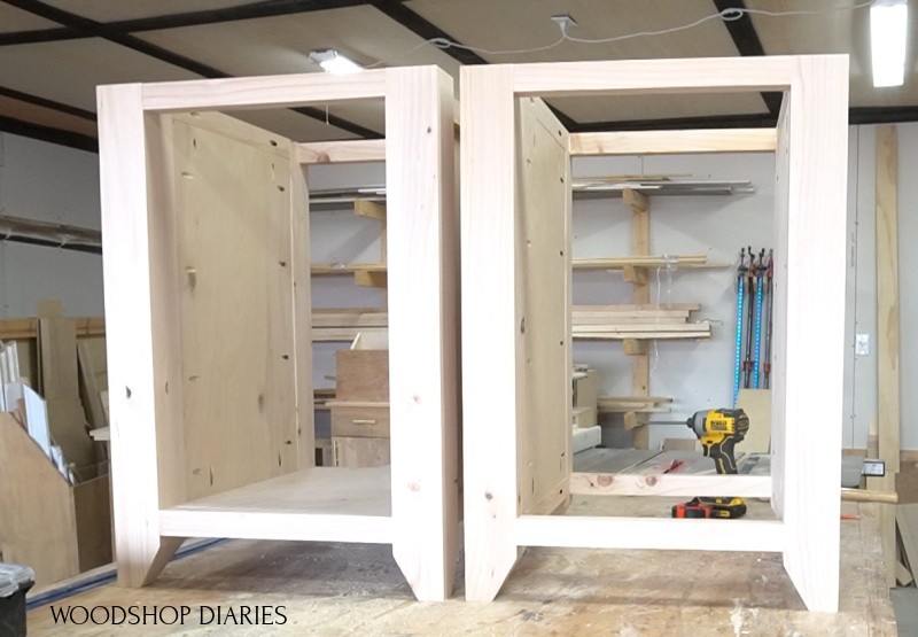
[request] How far away does the point at (515, 83) sit from the point where this was shot?
(A) 206 centimetres (B) 308 centimetres
[reply] A
[request] I'd like the distance from the camera to the wooden post at (422, 328).
(A) 356 centimetres (B) 613 centimetres (C) 120 centimetres (D) 207 centimetres
[reply] D
[request] What is the depth value of the tool on workbench?
(A) 575 centimetres (B) 291 centimetres
[reply] B
[request] The point at (142, 346) is how far from the camera?
(A) 120 centimetres (B) 38 centimetres (C) 215 centimetres (D) 67 centimetres
[reply] C
